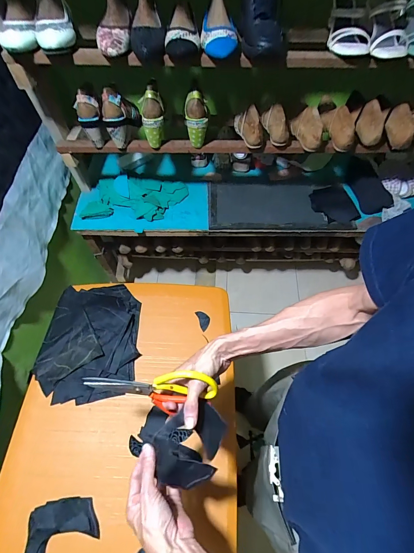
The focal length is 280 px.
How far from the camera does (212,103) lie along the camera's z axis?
3.252 feet

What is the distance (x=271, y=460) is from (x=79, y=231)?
3.185 ft

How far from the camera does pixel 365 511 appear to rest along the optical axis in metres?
0.228

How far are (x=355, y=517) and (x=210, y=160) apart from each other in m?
1.202

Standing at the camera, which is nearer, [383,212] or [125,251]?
[383,212]

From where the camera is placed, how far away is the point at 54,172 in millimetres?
1036

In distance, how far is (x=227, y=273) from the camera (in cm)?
168.7

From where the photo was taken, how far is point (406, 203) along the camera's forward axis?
1.090 metres

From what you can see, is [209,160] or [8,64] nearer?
[8,64]

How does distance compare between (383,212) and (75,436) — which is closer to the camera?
(75,436)

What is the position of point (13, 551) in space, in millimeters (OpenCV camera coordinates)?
(-357, 507, 519)

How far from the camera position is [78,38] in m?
0.745

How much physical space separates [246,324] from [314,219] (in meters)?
0.658

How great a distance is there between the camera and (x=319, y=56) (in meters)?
0.663

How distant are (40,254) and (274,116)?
85.7 cm

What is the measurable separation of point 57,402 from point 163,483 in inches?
14.72

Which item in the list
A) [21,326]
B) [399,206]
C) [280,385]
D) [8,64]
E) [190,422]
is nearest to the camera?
[190,422]

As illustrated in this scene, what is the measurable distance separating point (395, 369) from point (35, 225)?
1025 mm

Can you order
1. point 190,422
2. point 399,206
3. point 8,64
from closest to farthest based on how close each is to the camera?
point 190,422 → point 8,64 → point 399,206

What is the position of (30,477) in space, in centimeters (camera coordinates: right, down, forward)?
(-36.6, 41.6, 58.3)

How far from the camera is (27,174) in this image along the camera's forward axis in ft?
2.915

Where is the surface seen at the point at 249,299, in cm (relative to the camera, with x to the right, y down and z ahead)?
(25.2, 13.9, 168.3)

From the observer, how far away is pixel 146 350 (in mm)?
716
